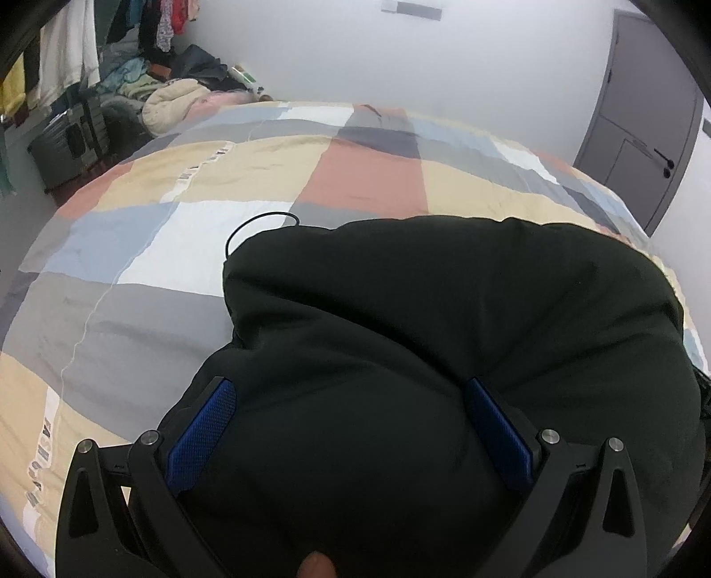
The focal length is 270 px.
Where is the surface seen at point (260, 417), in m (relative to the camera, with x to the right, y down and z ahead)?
(-0.035, 0.046, 0.096)

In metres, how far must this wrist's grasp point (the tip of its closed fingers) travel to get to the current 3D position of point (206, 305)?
0.164

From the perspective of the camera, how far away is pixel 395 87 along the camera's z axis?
129.2 cm

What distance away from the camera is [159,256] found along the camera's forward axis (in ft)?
0.857

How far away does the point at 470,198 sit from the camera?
393mm

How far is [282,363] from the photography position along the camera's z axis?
0.103 meters

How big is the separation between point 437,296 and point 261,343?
7.7 cm

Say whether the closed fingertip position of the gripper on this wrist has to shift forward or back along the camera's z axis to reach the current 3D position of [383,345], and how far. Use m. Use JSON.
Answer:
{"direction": "back", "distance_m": 0.024}

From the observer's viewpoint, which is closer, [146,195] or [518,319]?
[518,319]

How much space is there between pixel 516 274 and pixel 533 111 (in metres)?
1.975

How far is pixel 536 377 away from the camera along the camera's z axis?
0.103 metres

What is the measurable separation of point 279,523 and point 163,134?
95.8cm

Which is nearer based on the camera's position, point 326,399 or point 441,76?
point 326,399

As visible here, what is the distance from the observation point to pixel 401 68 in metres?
1.185

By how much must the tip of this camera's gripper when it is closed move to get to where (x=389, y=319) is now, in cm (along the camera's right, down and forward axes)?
(1.6, -2.6, -2.1)

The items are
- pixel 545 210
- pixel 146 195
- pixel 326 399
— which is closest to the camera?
pixel 326 399

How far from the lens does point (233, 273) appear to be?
0.126 m

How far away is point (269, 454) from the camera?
84mm

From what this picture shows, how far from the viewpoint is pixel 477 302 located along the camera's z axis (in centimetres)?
11.0

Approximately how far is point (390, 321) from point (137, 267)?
0.303 meters

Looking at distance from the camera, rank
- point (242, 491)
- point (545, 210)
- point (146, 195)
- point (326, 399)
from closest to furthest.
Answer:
point (242, 491) → point (326, 399) → point (146, 195) → point (545, 210)

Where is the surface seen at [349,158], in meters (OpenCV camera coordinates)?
(-0.001, -0.244, 0.435)

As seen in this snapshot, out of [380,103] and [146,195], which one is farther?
[380,103]

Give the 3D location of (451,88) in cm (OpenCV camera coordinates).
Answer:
(62.2, -128.7, 123.1)

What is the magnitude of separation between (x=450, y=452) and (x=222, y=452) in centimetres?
8.3

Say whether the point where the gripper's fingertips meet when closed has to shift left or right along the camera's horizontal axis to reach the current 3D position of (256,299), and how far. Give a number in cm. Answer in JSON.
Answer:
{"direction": "left", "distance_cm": 4.1}

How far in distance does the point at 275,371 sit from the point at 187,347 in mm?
144
